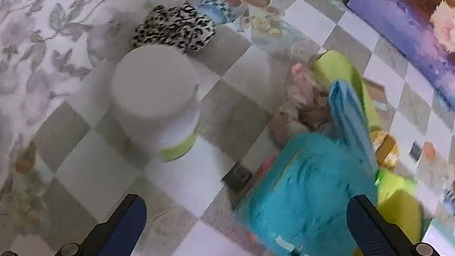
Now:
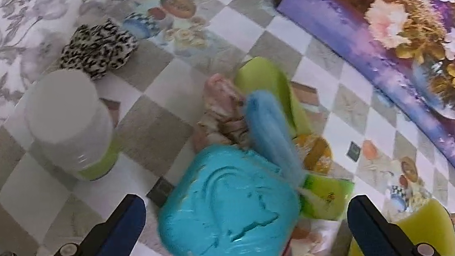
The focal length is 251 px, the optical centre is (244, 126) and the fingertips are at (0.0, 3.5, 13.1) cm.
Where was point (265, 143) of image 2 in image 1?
[346, 134]
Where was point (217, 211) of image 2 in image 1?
[310, 197]
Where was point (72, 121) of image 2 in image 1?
[170, 97]
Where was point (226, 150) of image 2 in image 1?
[318, 136]
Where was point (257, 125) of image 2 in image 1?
[341, 115]
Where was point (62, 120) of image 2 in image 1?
[159, 96]
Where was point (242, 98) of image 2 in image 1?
[324, 88]
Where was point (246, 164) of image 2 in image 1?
[337, 152]
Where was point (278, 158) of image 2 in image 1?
[358, 150]
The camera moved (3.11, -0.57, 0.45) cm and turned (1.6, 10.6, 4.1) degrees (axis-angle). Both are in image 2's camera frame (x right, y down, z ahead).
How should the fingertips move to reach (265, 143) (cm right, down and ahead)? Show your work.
Match in image 1: (346, 134)
Lens distortion: too large to triangulate
Depth by eye ~ 20.6 cm
Right of the camera = (x - centre x) * depth / focal length = (265 - 244) * 20.6 / 251 = 1.7 cm
Down from the camera = (y - centre y) * depth / focal length = (143 - 126) * 20.6 / 251 = 1.4 cm
Offset = (right, down, depth) - fingertips = (1.7, 1.4, 20.6) - (0.0, 3.5, 13.1) = (1.7, -2.1, 7.5) cm
Between the fingers? no
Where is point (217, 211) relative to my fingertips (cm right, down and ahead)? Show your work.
Match in image 1: (310, 197)
Lens distortion: too large to triangulate
Depth by eye ~ 14.2 cm
Right of the camera ~ -1.6 cm
Down from the camera ~ 5.0 cm
Offset = (right, down, depth) - fingertips = (-1.6, 5.0, 14.2) - (0.0, 3.5, 13.1) = (-1.6, 1.5, 1.1) cm
Between the fingers? no
